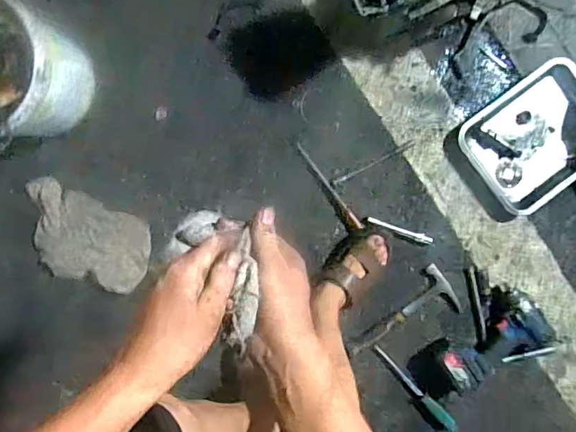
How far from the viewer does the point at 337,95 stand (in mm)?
1093

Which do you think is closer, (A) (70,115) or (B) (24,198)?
(A) (70,115)

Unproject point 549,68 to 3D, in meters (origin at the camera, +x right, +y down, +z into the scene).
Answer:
(0.556, -0.313, 1.032)

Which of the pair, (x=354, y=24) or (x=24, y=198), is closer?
(x=354, y=24)

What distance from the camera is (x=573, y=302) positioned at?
3.569 ft

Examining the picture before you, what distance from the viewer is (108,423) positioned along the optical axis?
36.3cm

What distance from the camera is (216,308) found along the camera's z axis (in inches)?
15.88

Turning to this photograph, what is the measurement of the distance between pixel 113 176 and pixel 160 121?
0.530ft

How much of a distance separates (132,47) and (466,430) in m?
1.138

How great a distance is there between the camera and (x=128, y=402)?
0.370 meters

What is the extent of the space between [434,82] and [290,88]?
31.4cm

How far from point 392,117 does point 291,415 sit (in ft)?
2.658

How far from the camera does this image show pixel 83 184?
1.150m

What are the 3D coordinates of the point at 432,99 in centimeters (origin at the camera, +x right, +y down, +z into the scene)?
(31.3, -25.4, 107.1)

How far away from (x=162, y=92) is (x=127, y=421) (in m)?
0.887

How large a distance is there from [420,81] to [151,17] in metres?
0.601

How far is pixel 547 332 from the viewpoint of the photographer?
1067mm

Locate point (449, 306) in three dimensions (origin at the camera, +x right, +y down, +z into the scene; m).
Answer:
(0.361, 0.202, 1.108)

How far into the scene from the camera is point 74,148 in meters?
1.144

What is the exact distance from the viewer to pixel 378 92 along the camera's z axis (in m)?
1.078
